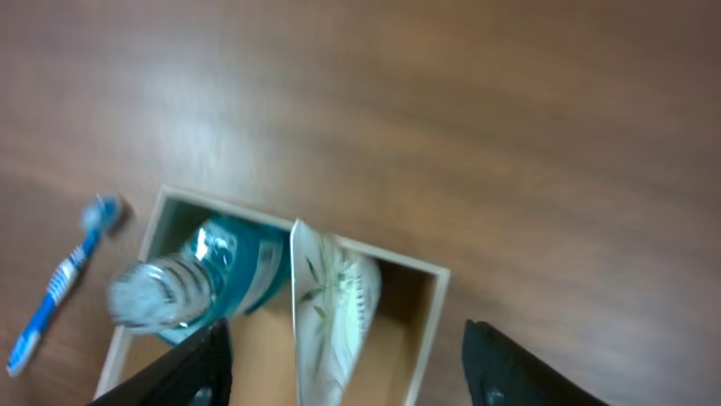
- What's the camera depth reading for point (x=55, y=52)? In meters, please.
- It's 0.362 m away.
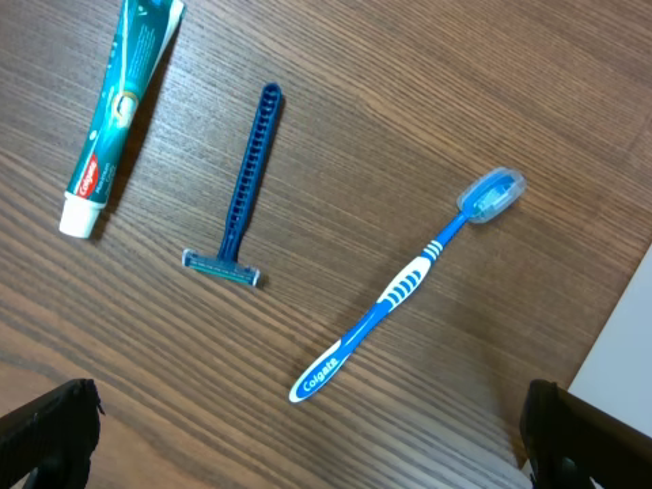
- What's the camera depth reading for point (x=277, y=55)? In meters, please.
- It's 0.256 m away.
